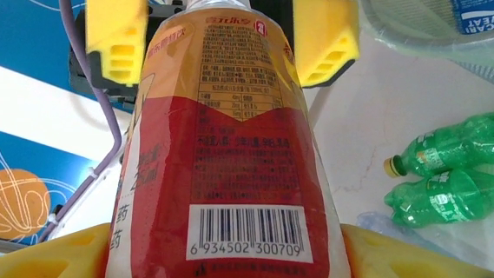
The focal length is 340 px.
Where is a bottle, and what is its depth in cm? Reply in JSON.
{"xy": [471, 143], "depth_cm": 40.2}
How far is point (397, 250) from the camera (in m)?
0.075
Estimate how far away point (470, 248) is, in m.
0.409
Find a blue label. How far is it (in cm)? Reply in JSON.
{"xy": [477, 3], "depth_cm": 30.7}
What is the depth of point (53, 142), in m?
0.707
